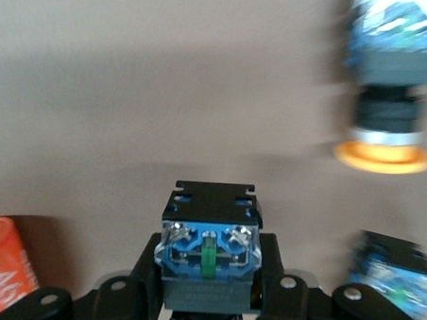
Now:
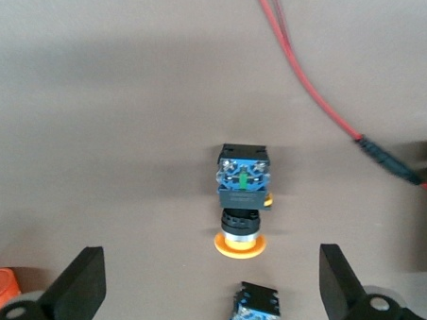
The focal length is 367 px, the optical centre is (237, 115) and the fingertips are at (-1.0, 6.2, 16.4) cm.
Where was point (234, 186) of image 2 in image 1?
[389, 43]
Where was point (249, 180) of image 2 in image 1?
[416, 32]
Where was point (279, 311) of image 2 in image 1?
out of view
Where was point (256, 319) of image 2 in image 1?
[399, 284]
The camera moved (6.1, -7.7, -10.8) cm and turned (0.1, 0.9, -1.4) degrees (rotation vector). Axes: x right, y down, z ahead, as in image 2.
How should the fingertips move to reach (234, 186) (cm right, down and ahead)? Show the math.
Same point in image 1: (389, 43)
Lens distortion: small
Without the rotation = (389, 43) rotated by (-0.1, -0.9, 1.4) degrees = (384, 48)
Disparity in x = 384 - 234 = 150 px
Pixels from centre = 384 - 237 = 147 px
Depth = (focal length * move right - pixels from centre * move ahead) / disparity = (367 * 6.1 - 147 * (-10.8)) / 150 = (2238.7 - (-1587.6)) / 150 = 3826.3 / 150 = 25.5 cm
Right of the camera = (x - centre x) * depth / focal length = (234 - 237) * 25.5 / 367 = -0.2 cm
Down from the camera = (y - centre y) * depth / focal length = (186 - 115) * 25.5 / 367 = 4.9 cm
From the fingertips = (right, down, depth) - fingertips = (-0.2, 4.9, 25.5) - (-1.0, 6.2, 16.4) = (0.8, -1.3, 9.1) cm
Between the fingers? no
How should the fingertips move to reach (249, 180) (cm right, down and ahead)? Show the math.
Same point in image 1: (416, 32)
Lens distortion: small
Without the rotation = (416, 32) rotated by (-0.1, -0.9, 1.4) degrees = (411, 38)
Disparity in x = 411 - 249 = 162 px
Pixels from centre = 411 - 237 = 174 px
Depth = (focal length * move right - pixels from centre * move ahead) / disparity = (367 * 6.1 - 174 * (-10.8)) / 162 = (2238.7 - (-1879.2)) / 162 = 4117.9 / 162 = 25.4 cm
Right of the camera = (x - centre x) * depth / focal length = (249 - 237) * 25.4 / 367 = 0.8 cm
Down from the camera = (y - centre y) * depth / focal length = (180 - 115) * 25.4 / 367 = 4.5 cm
From the fingertips = (right, down, depth) - fingertips = (0.8, 4.5, 25.4) - (-1.0, 6.2, 16.4) = (1.8, -1.7, 9.0) cm
Between the fingers? no
